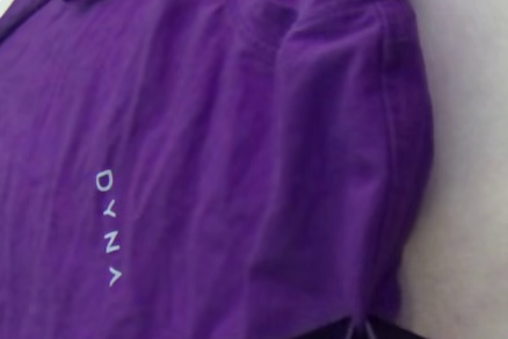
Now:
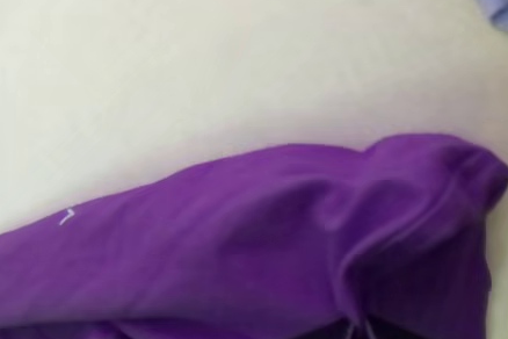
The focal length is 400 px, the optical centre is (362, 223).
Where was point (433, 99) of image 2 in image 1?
out of view
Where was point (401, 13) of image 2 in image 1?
out of view
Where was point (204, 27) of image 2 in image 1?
out of view
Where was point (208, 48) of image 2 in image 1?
out of view
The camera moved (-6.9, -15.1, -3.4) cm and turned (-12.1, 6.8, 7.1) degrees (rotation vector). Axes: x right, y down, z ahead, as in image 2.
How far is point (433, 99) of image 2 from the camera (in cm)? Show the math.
In image 1: out of view, so can't triangulate
Depth by eye ≈ 14.4 cm
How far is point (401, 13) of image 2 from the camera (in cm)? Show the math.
In image 1: out of view, so can't triangulate
Depth by eye ≈ 14.0 cm
